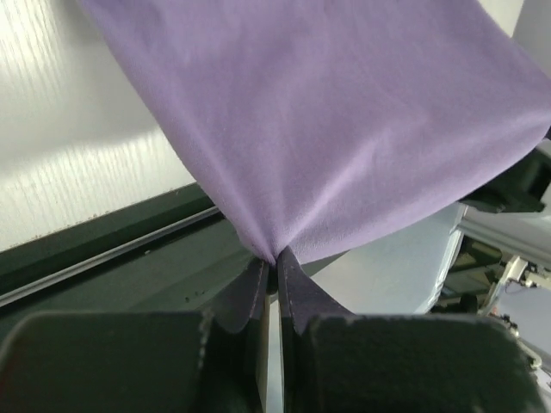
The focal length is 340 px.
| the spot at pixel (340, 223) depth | 15.8 centimeters. |
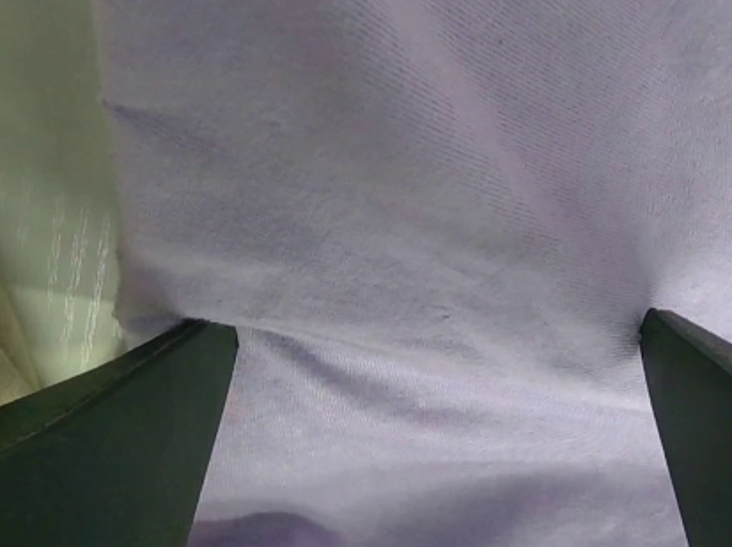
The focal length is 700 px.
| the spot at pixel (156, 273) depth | 12.4 centimeters. |
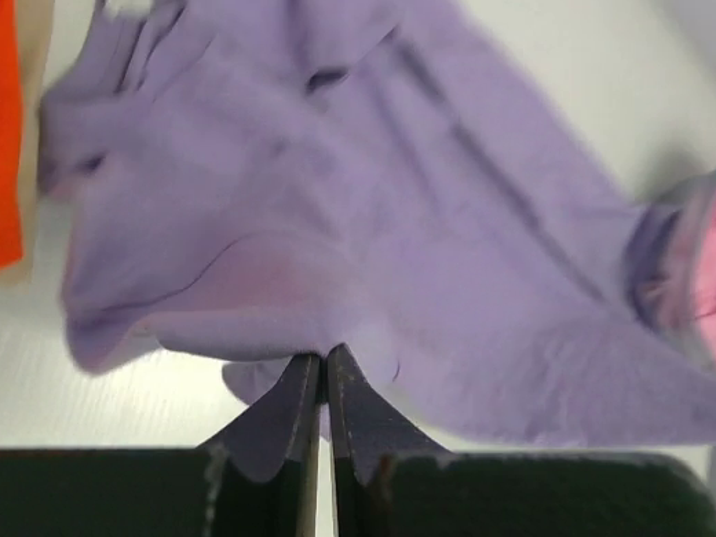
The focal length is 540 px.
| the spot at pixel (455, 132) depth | 41.4 centimeters. |
